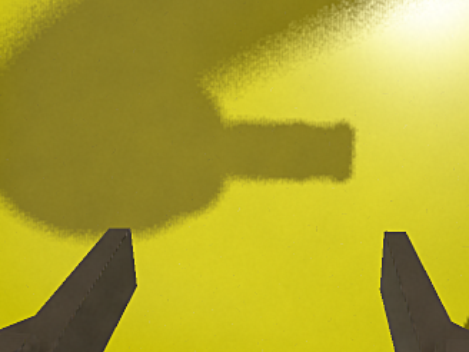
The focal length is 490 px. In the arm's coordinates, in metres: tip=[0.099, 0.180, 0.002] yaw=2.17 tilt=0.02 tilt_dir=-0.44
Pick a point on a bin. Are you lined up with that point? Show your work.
Bin: pixel (279, 102)
Spot straight below the gripper: (277, 149)
Error right in the image: about 0.001 m
Error up in the image: about 0.019 m
Image right, in the arm's axes = (cos(yaw), sin(yaw)) = (cos(2.17), sin(2.17)) = (-0.564, 0.826)
Image up, in the arm's axes = (-sin(yaw), cos(yaw)) = (-0.826, -0.564)
Move = error right * image right + error up * image up = 0.001 * (-0.564, 0.826) + 0.019 * (-0.826, -0.564) = (-0.016, -0.010) m
Target = tip + move = (0.099, 0.180) + (-0.016, -0.010) = (0.083, 0.170) m
Length of the move = sqrt((-0.016)^2 + (-0.010)^2) = 0.019 m
Lined up (within 0.02 m)? 0.019 < 0.02, so yes
